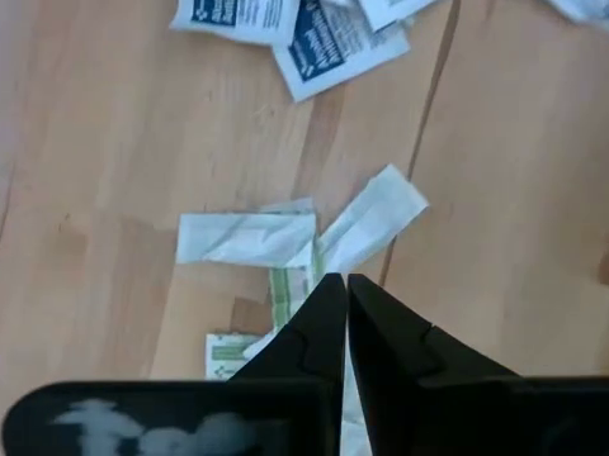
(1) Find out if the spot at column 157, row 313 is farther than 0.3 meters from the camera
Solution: No.
